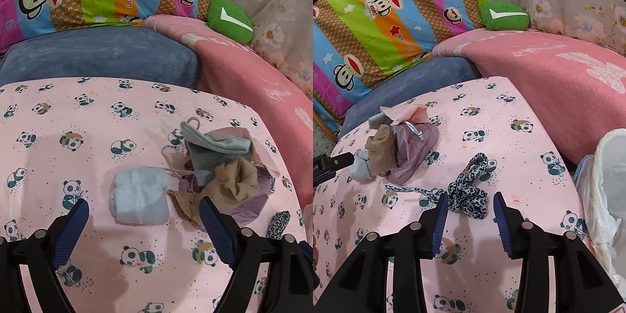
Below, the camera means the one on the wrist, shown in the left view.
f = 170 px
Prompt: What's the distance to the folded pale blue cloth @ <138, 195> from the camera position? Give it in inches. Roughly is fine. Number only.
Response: 5

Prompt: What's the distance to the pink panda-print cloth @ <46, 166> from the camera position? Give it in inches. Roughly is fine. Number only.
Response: 7

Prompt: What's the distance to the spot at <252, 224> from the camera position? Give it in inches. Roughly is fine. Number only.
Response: 7

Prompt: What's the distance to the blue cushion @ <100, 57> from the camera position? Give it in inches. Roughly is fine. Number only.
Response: 15

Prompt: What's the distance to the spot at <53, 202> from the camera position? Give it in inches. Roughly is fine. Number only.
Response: 6

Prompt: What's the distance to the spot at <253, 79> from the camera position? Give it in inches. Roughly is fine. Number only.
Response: 16

